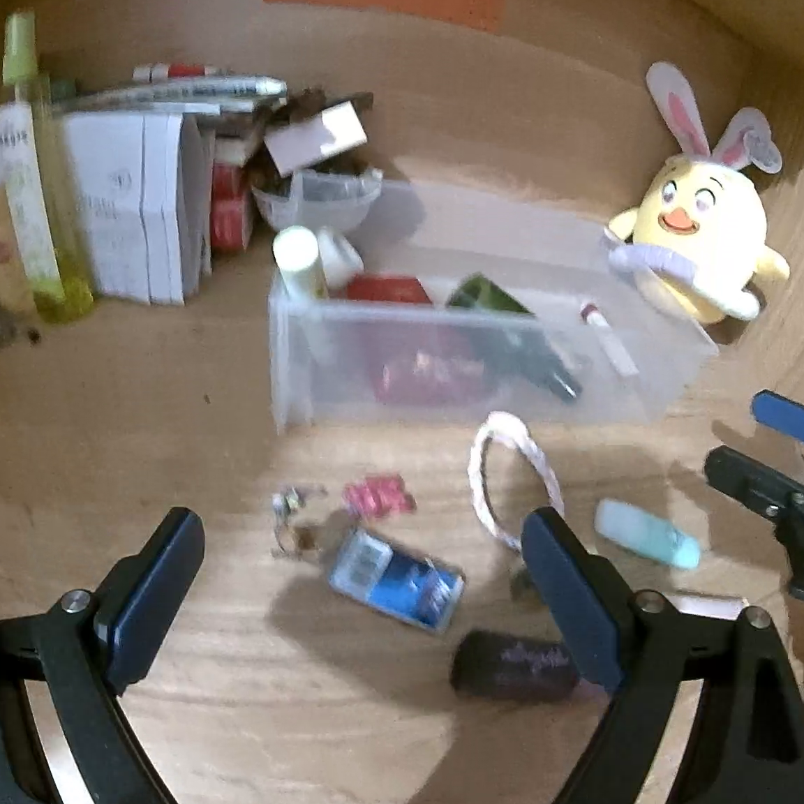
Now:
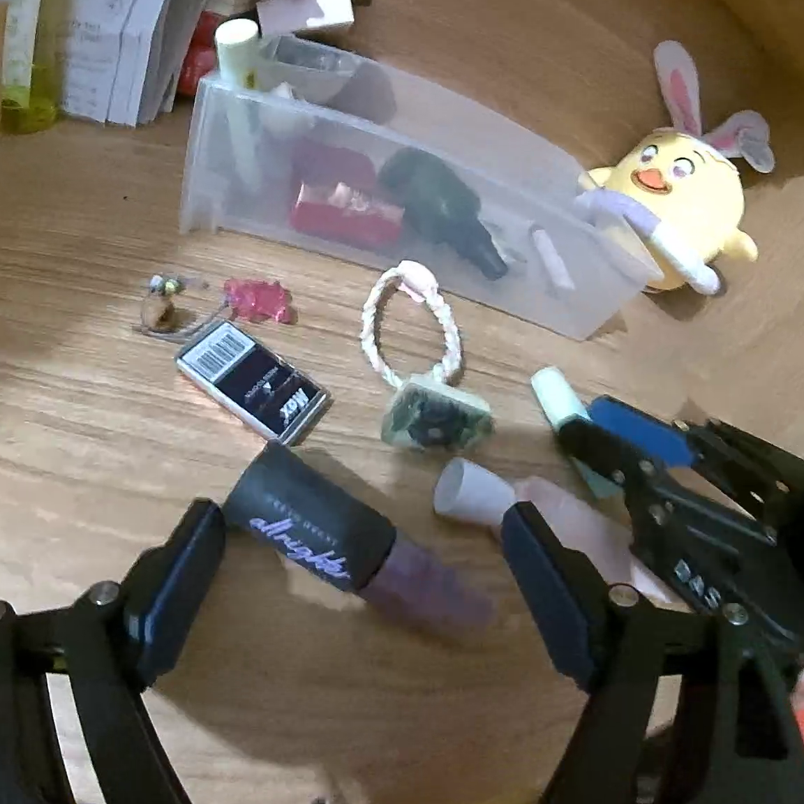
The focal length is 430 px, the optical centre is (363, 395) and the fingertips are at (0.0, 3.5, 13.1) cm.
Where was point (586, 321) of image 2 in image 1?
[657, 406]
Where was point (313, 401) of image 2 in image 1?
[453, 587]
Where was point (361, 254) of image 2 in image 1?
[448, 412]
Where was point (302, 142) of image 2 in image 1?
[377, 331]
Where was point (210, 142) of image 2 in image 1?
[291, 352]
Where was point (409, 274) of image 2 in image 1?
[500, 427]
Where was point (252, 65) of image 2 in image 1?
[314, 276]
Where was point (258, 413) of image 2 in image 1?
[413, 612]
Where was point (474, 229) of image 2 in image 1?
[546, 360]
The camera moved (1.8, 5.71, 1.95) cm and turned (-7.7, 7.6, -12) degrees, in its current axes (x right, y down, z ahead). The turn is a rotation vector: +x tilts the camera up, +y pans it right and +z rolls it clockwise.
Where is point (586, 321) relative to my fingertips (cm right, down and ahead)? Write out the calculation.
Same point in image 1: (657, 406)
Lens distortion: too large to triangulate
Depth ≈ 24.0 cm
Right of the camera ≈ 14.0 cm
Down from the camera ≈ -4.7 cm
From the fingertips = (right, down, depth) - fingertips = (14.0, -4.7, 24.0) - (0.0, 3.5, 13.1) = (14.0, -8.2, 10.9) cm
Between the fingers? no
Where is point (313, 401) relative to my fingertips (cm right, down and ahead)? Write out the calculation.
Same point in image 1: (453, 587)
Lens distortion: too large to triangulate
Depth ≈ 15.0 cm
Right of the camera = (x - centre x) × depth / focal length = (313 - 363) × 15.0 / 430 = -1.7 cm
Down from the camera = (y - centre y) × depth / focal length = (401 - 395) × 15.0 / 430 = 0.2 cm
From the fingertips = (right, down, depth) - fingertips = (-1.7, 0.2, 15.0) - (0.0, 3.5, 13.1) = (-1.7, -3.3, 1.9) cm
Between the fingers? no
